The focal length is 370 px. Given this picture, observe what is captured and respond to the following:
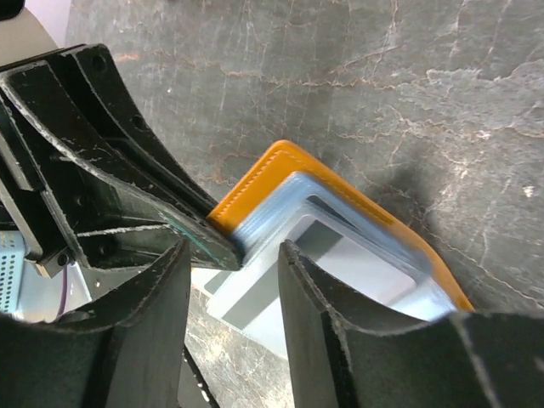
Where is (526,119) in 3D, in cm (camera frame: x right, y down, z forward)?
(8.9, -3.0, 13.7)

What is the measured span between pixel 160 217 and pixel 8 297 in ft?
2.46

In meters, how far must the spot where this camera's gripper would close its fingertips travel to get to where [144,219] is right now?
0.05

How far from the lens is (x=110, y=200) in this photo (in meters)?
0.17

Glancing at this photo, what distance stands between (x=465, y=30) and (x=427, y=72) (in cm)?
1.9

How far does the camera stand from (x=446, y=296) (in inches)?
5.64

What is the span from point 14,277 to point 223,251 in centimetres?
75.2

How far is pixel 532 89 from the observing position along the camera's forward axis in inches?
5.35

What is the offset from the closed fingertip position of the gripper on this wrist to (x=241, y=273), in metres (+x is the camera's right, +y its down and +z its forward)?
(0.002, 0.015, 0.019)

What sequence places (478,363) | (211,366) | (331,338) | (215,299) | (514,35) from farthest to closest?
(211,366) > (215,299) > (514,35) > (331,338) > (478,363)

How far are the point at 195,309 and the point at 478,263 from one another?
0.660 feet

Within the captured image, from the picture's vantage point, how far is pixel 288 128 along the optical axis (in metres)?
0.22

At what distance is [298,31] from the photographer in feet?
0.69

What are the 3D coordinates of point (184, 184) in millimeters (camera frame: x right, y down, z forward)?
(-41, -9, 169)

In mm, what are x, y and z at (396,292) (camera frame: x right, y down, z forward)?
(48, 35, 148)

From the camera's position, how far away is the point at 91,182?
0.17 m

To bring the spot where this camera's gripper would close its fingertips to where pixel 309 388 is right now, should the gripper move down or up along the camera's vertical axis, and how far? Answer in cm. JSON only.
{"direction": "down", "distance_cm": 2.2}

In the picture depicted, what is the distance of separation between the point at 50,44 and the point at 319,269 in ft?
0.51

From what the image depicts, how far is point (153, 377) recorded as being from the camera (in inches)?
2.95

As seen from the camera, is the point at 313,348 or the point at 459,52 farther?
the point at 459,52

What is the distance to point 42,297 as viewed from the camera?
622mm

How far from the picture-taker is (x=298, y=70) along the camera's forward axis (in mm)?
211

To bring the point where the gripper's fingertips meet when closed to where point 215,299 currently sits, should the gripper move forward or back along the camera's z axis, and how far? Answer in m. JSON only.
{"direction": "forward", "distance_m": 0.032}

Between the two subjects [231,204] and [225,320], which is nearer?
[231,204]

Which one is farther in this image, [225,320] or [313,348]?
[225,320]

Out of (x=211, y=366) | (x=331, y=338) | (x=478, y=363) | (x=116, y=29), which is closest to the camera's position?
(x=478, y=363)

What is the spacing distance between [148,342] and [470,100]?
0.475ft
